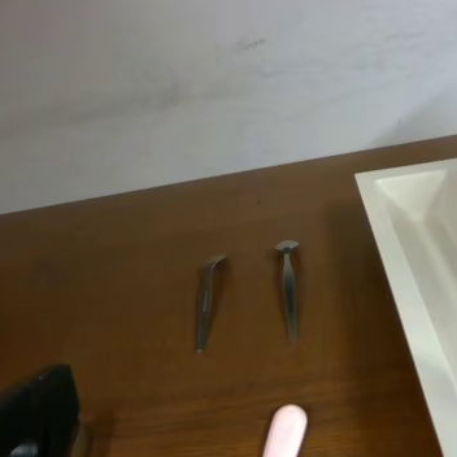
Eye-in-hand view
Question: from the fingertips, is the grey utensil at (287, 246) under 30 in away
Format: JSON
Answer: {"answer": true}

